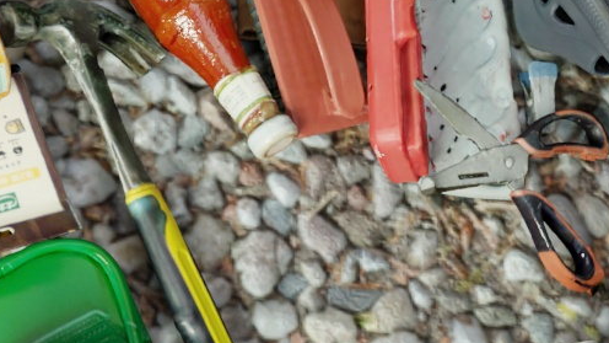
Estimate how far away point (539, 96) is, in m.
0.842
